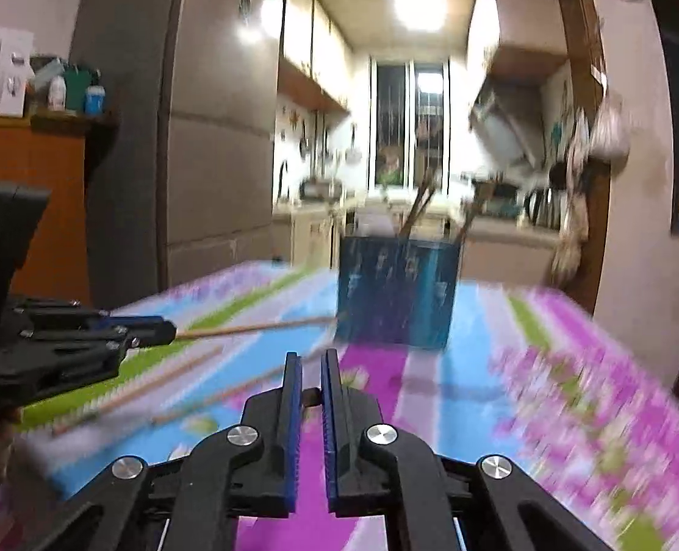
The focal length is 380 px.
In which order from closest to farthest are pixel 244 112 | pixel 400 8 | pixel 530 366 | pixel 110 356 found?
pixel 110 356, pixel 530 366, pixel 244 112, pixel 400 8

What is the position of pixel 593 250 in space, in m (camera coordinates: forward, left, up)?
(1.258, -1.022, 0.088)

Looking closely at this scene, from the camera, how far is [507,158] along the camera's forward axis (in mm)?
2461

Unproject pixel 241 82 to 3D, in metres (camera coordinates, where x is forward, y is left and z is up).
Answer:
(1.069, 0.306, 0.622)

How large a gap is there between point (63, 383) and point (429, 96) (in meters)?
3.809

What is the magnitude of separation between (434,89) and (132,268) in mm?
3337

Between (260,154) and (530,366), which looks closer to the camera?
(530,366)

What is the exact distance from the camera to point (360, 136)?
3473 millimetres

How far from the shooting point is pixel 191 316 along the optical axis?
0.533 metres

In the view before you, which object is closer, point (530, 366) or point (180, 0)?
point (530, 366)

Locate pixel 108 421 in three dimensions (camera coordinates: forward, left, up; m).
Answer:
(0.259, 0.193, -0.127)

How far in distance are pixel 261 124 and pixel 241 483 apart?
1.318 metres

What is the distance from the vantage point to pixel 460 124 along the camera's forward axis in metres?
3.273

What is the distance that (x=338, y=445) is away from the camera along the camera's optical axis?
0.081 m

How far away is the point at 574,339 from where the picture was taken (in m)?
0.489

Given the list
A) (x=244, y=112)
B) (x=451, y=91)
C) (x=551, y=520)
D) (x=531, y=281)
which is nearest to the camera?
(x=551, y=520)

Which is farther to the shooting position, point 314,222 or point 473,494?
point 314,222

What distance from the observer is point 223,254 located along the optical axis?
112.6 cm

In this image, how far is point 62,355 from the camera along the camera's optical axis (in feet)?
0.474

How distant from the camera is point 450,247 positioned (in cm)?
42.8

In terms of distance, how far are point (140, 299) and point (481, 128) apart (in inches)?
123.54

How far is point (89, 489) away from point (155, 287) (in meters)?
0.988

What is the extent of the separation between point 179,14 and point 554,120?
1.920 meters
